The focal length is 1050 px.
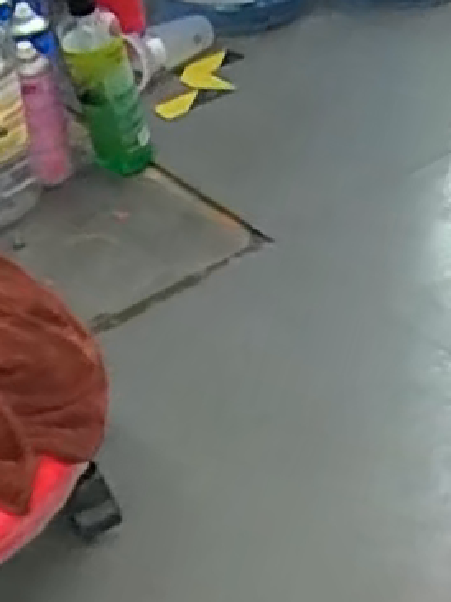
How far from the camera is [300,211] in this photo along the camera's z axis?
4.248ft

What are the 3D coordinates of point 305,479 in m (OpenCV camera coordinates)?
(0.073, 0.160, 0.960)

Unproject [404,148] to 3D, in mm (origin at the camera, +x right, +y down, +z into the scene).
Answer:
(251, -213, 1444)

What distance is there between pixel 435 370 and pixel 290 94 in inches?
25.88

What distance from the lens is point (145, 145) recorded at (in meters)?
1.376

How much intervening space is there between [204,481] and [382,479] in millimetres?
163

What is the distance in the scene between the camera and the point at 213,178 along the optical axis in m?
1.378

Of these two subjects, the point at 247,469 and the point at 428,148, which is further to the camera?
the point at 428,148

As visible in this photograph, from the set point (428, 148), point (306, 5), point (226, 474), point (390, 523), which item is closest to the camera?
point (390, 523)

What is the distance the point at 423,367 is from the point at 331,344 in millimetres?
100

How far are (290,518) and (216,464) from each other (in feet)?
0.326

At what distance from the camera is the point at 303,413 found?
1021mm

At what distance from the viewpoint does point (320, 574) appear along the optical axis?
0.870 m

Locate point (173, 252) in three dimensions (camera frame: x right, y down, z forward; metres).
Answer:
(-0.058, -0.056, 1.197)

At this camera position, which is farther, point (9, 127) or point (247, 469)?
point (9, 127)

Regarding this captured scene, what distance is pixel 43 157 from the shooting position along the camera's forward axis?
1312 millimetres

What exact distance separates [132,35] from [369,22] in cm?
42.9

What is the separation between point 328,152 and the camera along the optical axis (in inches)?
56.99

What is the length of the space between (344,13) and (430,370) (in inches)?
34.20

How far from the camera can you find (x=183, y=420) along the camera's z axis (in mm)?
1035

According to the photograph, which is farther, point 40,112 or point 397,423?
point 40,112

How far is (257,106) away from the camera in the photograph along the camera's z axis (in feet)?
5.068

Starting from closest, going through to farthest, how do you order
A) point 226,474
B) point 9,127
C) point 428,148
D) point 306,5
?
point 226,474 < point 9,127 < point 428,148 < point 306,5
